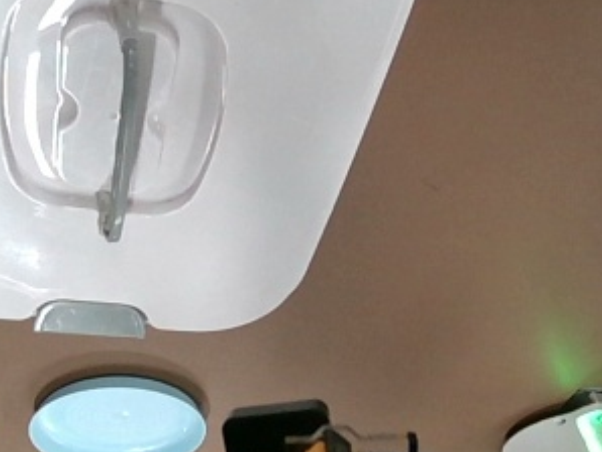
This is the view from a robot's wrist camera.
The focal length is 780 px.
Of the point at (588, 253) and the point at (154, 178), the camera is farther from the point at (588, 253).
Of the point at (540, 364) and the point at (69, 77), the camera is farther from the point at (540, 364).
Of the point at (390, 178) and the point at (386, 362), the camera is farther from the point at (386, 362).
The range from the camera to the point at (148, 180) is 38.8 cm.
